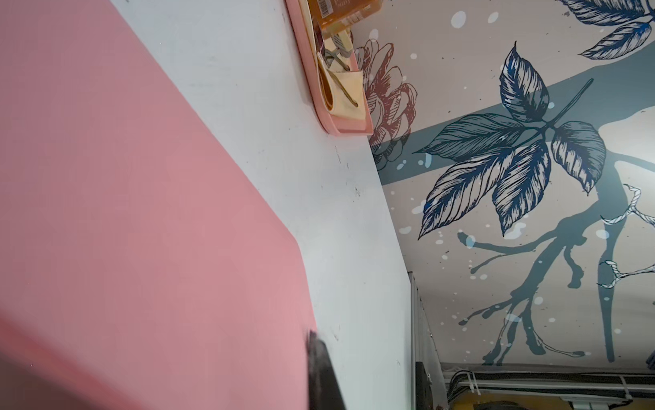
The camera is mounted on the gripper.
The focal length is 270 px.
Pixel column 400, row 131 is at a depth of 0.572 m.
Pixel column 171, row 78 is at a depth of 0.114 m.
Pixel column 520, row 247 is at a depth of 0.594 m.
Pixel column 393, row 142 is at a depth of 0.582 m.
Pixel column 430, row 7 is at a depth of 0.484 m.
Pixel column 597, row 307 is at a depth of 0.597 m.
